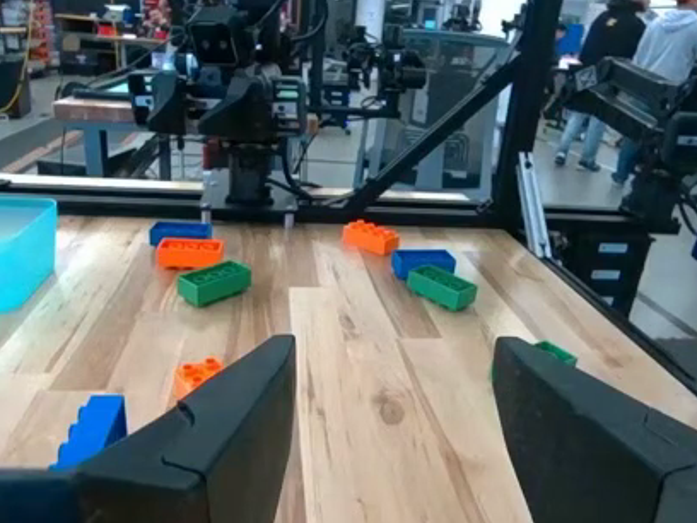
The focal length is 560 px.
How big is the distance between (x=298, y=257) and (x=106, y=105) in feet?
4.12

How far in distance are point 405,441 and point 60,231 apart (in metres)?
0.50

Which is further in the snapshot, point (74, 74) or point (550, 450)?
point (74, 74)

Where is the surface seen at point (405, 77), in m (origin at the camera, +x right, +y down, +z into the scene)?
(0.190, -0.608, 1.837)

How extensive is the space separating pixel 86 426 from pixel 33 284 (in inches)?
10.25

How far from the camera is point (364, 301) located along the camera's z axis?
546 millimetres

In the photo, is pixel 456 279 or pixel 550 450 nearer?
pixel 550 450

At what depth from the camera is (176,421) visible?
69 mm

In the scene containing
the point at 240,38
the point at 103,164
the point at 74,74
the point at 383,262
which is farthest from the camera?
the point at 74,74

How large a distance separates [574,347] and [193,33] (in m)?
0.47

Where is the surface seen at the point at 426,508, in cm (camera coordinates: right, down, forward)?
(4.5, 14.1, 31.3)

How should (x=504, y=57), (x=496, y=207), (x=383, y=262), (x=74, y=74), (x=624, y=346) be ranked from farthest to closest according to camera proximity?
1. (x=74, y=74)
2. (x=496, y=207)
3. (x=504, y=57)
4. (x=383, y=262)
5. (x=624, y=346)

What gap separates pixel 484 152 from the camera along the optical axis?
188.9 centimetres

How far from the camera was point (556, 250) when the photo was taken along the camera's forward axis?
77.5 centimetres

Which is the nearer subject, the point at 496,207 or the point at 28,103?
the point at 496,207

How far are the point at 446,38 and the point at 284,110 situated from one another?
2.48 metres

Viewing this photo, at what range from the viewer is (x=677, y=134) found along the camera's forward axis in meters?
0.72

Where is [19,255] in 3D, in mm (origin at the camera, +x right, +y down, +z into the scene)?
(-284, -5, 479)

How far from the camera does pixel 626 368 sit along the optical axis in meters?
0.47

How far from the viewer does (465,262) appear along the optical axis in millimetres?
661

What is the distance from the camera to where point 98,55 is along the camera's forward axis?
3941mm

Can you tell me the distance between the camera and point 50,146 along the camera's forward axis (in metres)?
3.70

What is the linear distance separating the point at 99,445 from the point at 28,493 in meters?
0.29
